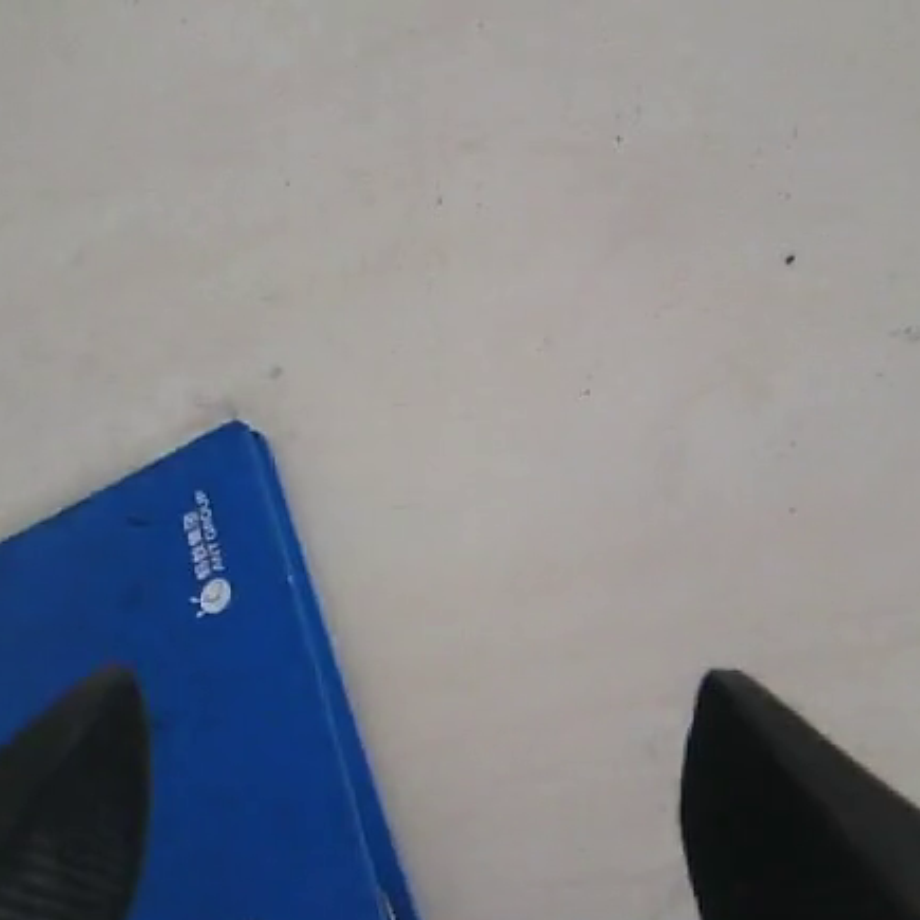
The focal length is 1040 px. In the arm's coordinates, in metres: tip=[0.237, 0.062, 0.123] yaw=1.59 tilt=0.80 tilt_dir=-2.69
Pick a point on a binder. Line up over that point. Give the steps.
Binder: at (271, 908)
Going straight down, the gripper lands at: (640, 794)
Offset right in the picture ≈ -0.083 m
Offset up in the picture ≈ -0.025 m
Picture right, in the arm's axes = (cos(yaw), sin(yaw)) = (cos(1.59), sin(1.59)) = (-0.019, 1.000)
Picture up, in the arm's axes = (-sin(yaw), cos(yaw)) = (-1.000, -0.019)
Move = offset right × picture right + offset up × picture up = -0.083 × (-0.019, 1.000) + (-0.025) × (-1.000, -0.019) = (0.027, -0.083) m
Target = tip + move = (0.237, 0.062) + (0.027, -0.083) = (0.264, -0.021) m
Length of the move = √(0.027² + (-0.083)²) = 0.087 m
Lined up to begin with (within 0.02 m)? 0.087 ≥ 0.02, so no
